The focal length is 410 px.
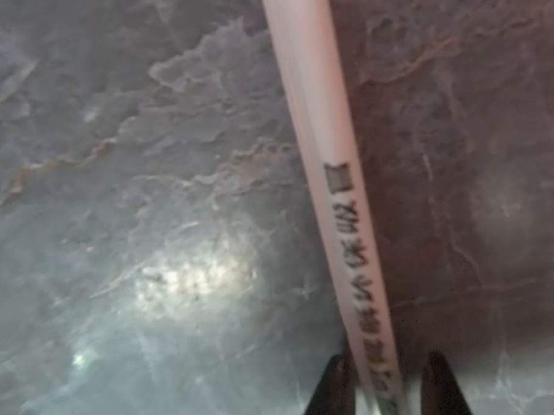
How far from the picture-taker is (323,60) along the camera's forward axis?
0.07m

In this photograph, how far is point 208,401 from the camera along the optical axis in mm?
113

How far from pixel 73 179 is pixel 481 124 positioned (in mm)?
83

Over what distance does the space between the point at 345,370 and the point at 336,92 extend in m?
0.06

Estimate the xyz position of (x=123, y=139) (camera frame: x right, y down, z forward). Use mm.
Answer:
(-29, -13, 91)

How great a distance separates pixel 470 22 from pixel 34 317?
0.11m

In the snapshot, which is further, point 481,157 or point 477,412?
point 477,412

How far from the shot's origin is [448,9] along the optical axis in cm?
6.9

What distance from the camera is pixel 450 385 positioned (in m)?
0.08

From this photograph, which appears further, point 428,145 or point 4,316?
point 4,316

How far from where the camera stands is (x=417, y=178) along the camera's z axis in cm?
8.2

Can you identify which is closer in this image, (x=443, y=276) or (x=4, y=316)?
(x=443, y=276)

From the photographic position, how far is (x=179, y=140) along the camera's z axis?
0.291 ft

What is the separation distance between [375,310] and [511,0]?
0.07 m

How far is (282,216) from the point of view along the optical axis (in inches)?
3.59

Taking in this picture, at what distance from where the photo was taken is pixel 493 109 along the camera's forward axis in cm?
7.4

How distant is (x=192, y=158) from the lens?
3.54 inches

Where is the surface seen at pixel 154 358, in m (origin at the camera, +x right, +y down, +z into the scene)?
(-0.026, 0.031, 0.111)

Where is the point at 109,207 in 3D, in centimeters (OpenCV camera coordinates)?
(-3.3, -0.1, 9.7)

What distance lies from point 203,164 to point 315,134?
2.4 centimetres
